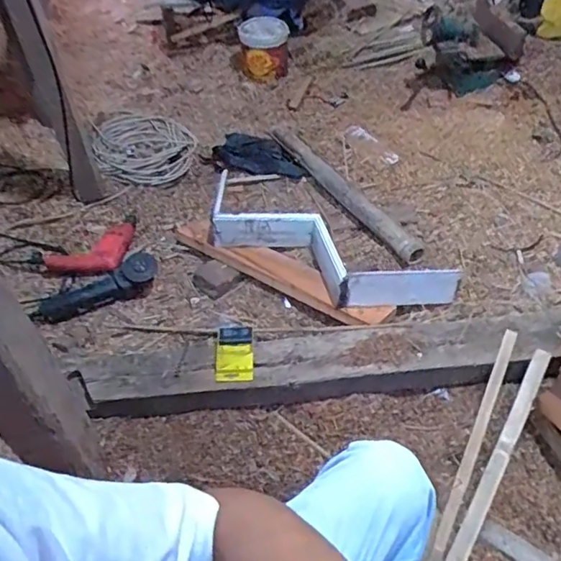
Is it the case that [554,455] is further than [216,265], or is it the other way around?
[216,265]

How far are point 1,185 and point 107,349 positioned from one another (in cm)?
76.5

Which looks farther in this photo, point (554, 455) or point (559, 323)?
point (559, 323)

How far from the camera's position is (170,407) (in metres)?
1.08

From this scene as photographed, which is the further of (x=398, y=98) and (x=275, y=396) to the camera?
(x=398, y=98)

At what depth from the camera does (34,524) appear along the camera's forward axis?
262mm

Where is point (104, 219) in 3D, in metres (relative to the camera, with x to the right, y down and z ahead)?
(-0.475, -0.164, 1.483)

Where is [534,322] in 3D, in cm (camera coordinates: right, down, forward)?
(51.9, 8.6, 112.2)

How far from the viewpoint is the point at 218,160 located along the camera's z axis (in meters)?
1.61

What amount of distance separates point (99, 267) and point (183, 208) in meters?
0.32

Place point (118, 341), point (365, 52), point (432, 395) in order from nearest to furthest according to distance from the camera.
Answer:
1. point (432, 395)
2. point (118, 341)
3. point (365, 52)

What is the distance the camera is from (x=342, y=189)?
150.5cm

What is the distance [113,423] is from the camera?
42.04 inches

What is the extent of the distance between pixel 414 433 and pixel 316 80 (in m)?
1.42

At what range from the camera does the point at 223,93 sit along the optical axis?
201.5 centimetres

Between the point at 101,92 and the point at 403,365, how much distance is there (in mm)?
1639

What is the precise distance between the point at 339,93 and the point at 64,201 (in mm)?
981

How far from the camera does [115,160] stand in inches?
68.18

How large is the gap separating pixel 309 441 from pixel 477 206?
0.76 meters

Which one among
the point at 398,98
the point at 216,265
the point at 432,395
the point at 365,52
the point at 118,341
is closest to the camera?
the point at 432,395

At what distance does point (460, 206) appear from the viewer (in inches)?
56.48

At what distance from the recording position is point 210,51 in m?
2.14

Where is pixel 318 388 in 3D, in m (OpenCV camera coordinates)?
(0.074, 0.210, 1.074)
